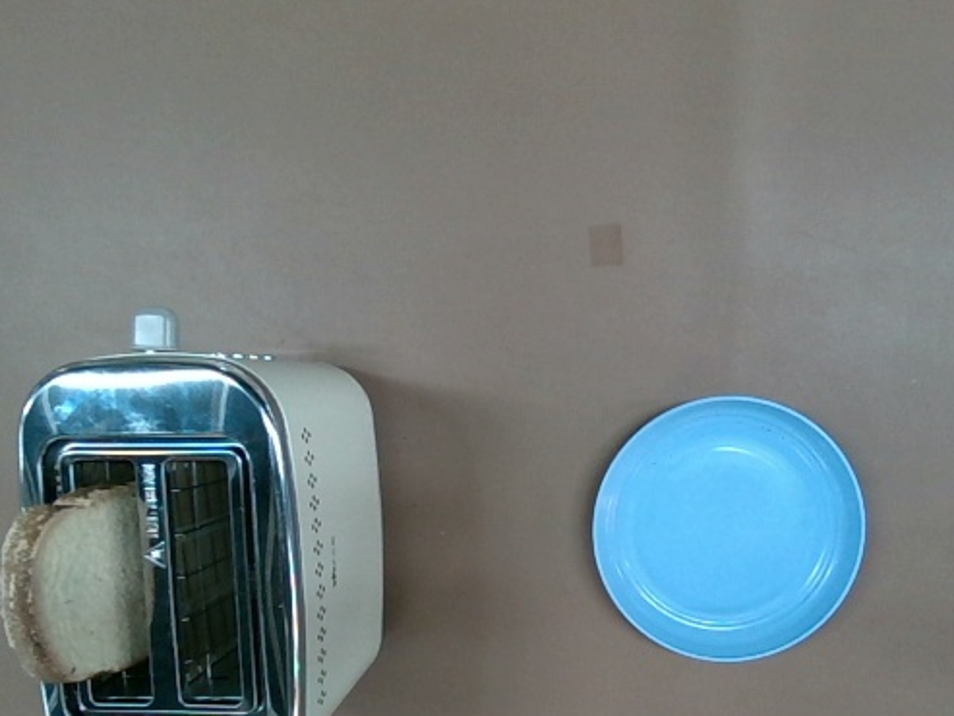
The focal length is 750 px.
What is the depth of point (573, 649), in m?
0.587
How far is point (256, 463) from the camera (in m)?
0.399
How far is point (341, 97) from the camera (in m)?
0.547
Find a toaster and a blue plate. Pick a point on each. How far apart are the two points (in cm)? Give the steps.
Toaster: at (244, 453), depth ≈ 39.8 cm
Blue plate: at (730, 513), depth ≈ 56.3 cm
Difference in the image plane ≈ 30.0 cm
Depth difference = 56.3 − 39.8 = 16.5 cm
Total distance = √(difference in the image plane² + depth difference²) = √(30.0² + 16.5²) = 34.2 cm
